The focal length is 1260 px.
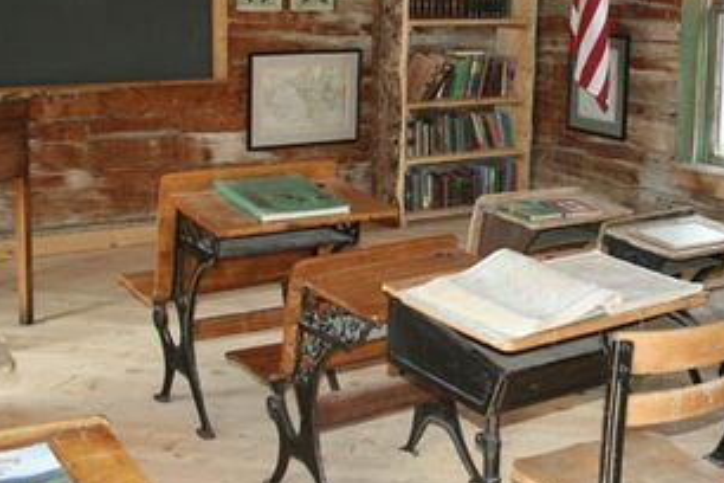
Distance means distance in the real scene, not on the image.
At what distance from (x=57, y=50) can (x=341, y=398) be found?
3.33 meters

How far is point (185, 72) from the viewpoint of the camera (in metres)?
6.73

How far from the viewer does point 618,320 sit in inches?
109

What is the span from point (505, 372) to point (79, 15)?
4.27 meters

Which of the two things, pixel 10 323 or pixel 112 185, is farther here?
pixel 112 185

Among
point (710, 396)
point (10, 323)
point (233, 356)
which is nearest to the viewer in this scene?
point (710, 396)

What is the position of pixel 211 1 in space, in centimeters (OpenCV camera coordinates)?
(-79, -127, 668)

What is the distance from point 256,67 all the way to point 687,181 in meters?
2.39

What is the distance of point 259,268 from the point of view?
4.50m

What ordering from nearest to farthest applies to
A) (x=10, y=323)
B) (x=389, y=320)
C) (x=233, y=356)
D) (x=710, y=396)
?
(x=710, y=396) → (x=389, y=320) → (x=233, y=356) → (x=10, y=323)

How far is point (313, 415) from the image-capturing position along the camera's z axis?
141 inches

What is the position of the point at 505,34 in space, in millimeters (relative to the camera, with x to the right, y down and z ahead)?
(848, -1231, 7377)

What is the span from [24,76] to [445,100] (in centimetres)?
220

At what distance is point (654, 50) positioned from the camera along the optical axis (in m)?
6.53

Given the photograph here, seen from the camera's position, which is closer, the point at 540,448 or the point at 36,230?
the point at 540,448

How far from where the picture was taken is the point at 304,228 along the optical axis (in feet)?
13.1

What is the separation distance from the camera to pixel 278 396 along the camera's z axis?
12.0 feet

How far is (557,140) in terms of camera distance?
7339 mm

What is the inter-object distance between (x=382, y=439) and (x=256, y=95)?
3154mm

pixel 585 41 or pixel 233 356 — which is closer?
pixel 233 356

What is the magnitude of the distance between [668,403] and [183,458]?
1942 millimetres

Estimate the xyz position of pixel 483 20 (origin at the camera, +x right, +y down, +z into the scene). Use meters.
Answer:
(0.68, -1.25, 7.01)

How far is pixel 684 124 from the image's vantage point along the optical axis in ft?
20.9
